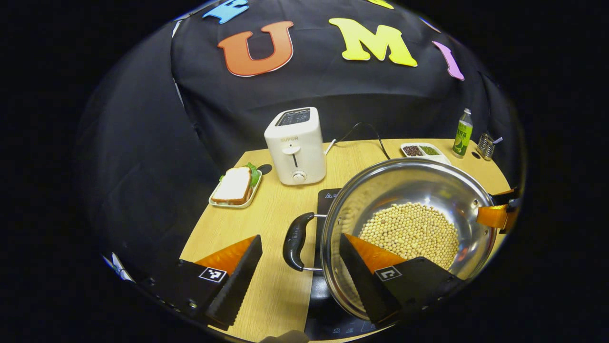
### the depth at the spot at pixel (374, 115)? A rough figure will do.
50 centimetres

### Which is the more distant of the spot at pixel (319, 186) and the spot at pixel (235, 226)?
The spot at pixel (319, 186)

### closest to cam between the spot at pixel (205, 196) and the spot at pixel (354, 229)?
The spot at pixel (354, 229)

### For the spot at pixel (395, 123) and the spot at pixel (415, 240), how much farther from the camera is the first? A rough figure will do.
36 centimetres

